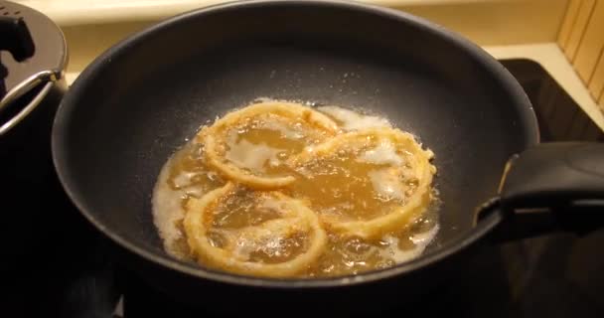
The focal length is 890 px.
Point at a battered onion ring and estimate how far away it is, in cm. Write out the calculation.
Position in the image: (396, 213)
Edges: (309, 147), (426, 206)
Size in pixels = √((426 − 309)² + (206 − 147)²) = 131 px
Physical size ≈ 7.3 cm
Depth = focal length × physical size ÷ size in pixels = 890 × 7.3 ÷ 131 = 49.6 cm
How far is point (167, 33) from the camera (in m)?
0.52
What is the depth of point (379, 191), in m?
0.51
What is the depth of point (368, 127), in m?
0.55
